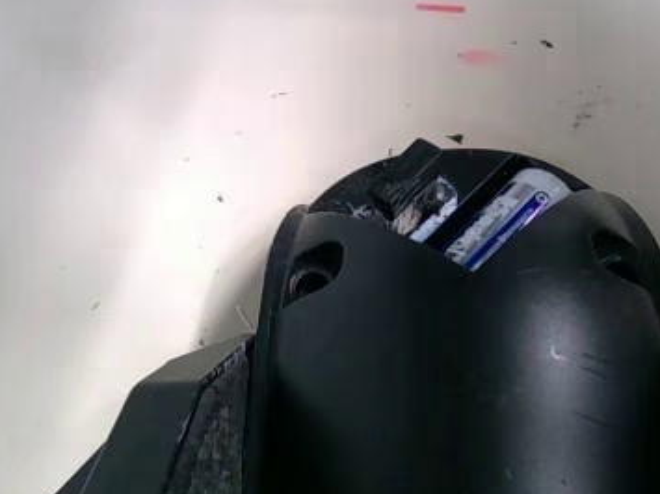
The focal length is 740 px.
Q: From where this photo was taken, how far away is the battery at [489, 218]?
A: around 4.4 in
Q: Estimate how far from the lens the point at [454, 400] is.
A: around 3.3 in
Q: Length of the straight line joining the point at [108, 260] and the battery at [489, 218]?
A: around 2.7 in
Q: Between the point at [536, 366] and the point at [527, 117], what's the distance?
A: around 3.0 in
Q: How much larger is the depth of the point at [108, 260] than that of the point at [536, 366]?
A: around 2.1 in
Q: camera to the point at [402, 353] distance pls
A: around 3.5 in
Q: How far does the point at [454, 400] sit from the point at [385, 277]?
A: around 0.8 in
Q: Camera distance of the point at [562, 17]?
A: around 6.5 in
